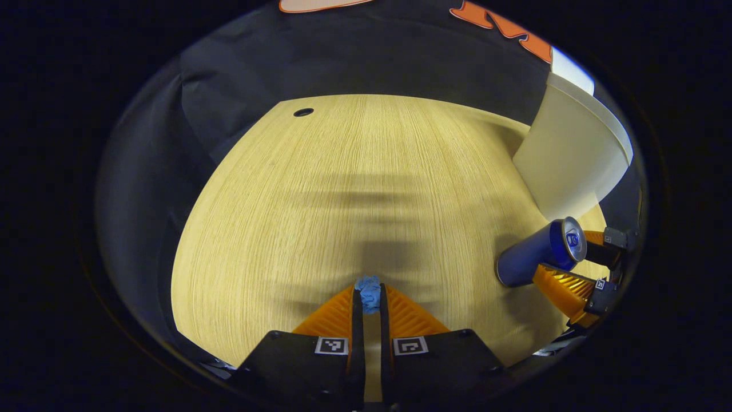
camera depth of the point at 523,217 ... 0.201 meters
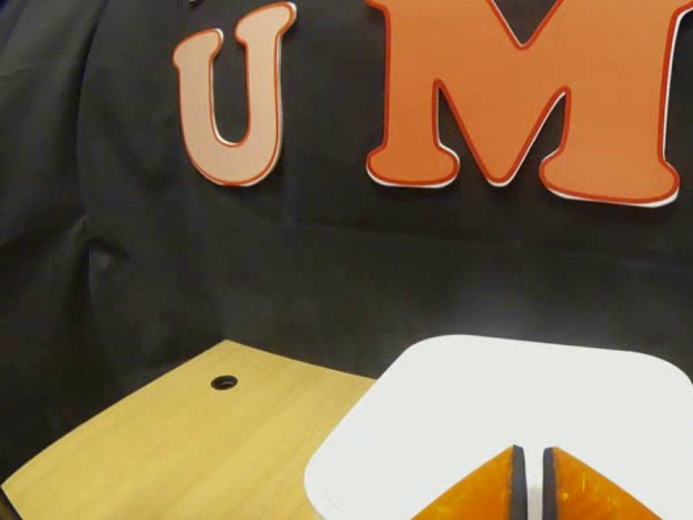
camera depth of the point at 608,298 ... 0.406 meters
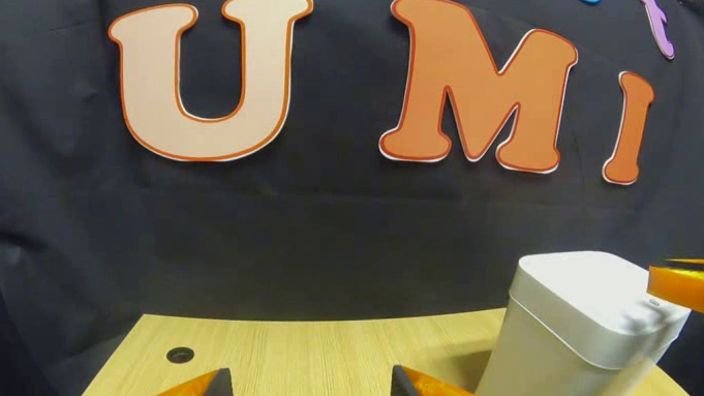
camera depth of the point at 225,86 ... 0.404 meters
